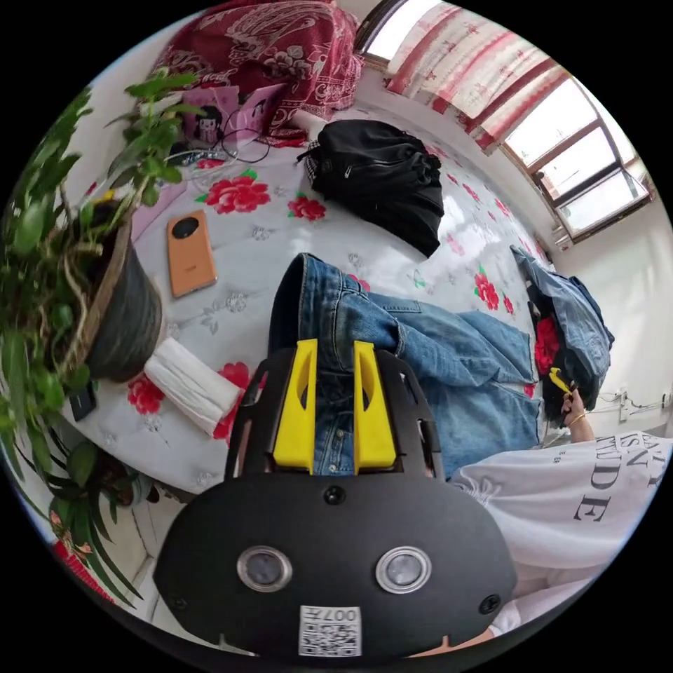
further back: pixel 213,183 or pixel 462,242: pixel 462,242
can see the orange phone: YES.
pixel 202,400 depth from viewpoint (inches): 8.5
